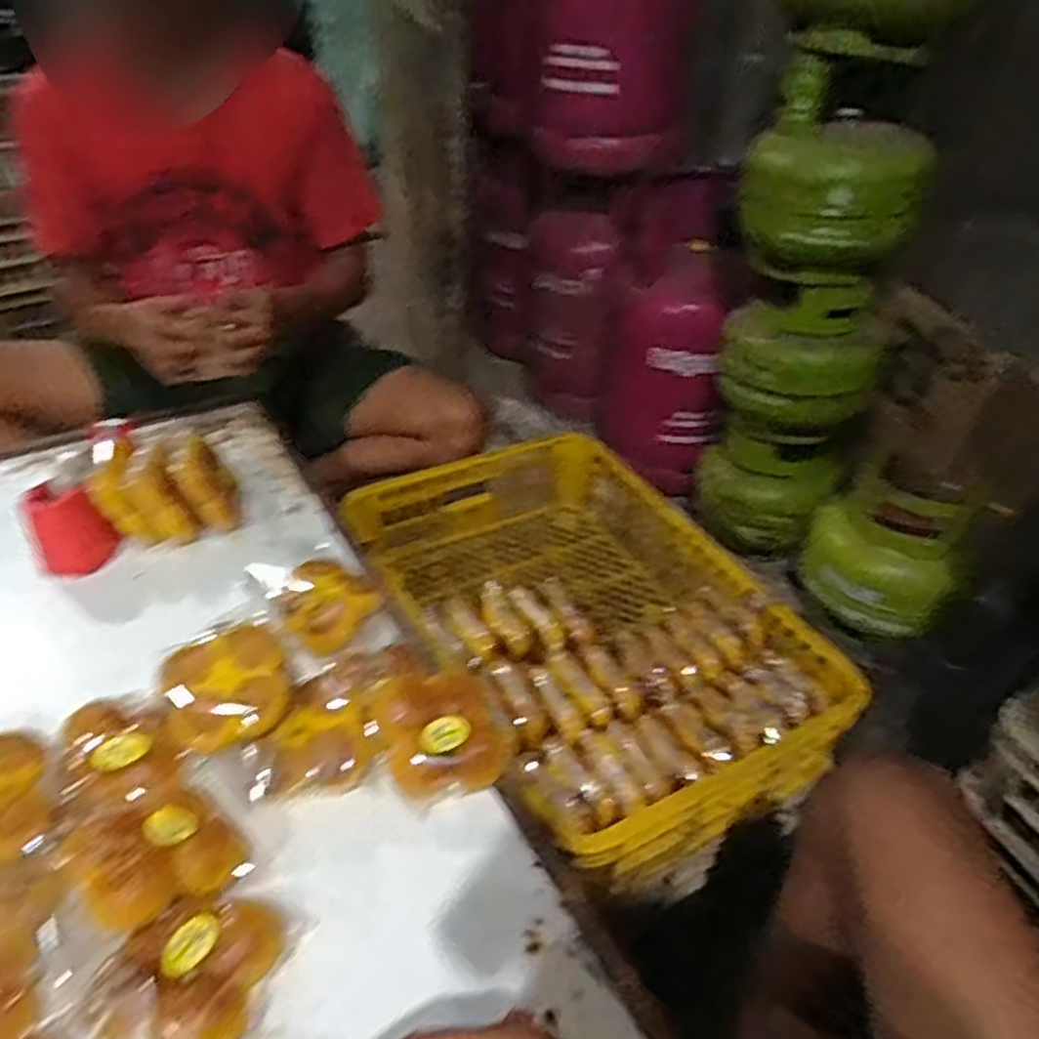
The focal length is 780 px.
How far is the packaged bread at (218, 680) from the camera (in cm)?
71.8
